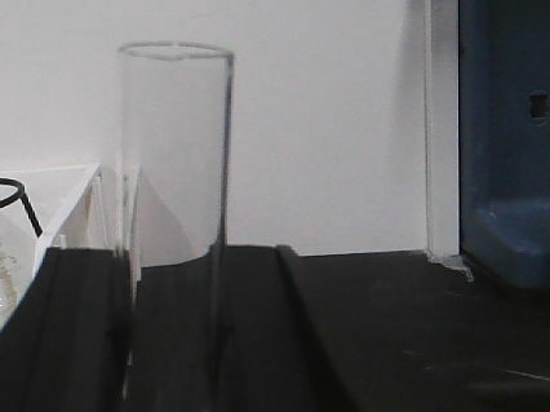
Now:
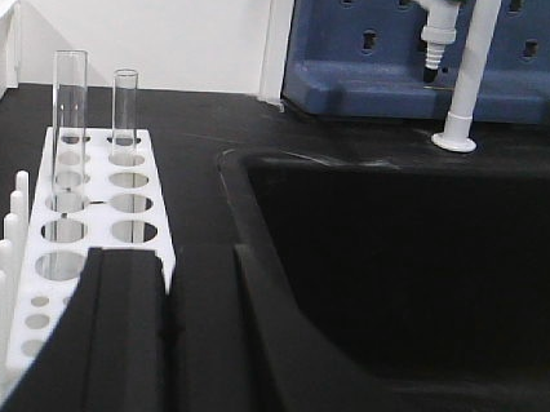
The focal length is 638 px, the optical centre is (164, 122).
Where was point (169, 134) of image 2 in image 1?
hidden
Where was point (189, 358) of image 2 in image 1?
on the gripper
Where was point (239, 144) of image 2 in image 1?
[427, 355]
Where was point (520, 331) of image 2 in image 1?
out of view
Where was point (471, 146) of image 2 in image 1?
out of view
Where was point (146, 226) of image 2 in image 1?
out of view
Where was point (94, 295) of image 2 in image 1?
on the gripper
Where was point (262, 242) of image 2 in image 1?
out of view
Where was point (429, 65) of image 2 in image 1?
out of view
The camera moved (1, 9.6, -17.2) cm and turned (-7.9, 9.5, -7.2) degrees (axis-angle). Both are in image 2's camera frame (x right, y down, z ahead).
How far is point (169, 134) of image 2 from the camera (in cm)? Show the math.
Match in image 1: hidden, so can't triangulate
Estimated depth ≈ 69.2 cm
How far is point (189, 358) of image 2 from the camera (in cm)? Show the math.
Match in image 1: it moves with the camera, so can't triangulate
Estimated depth ≈ 8.6 cm
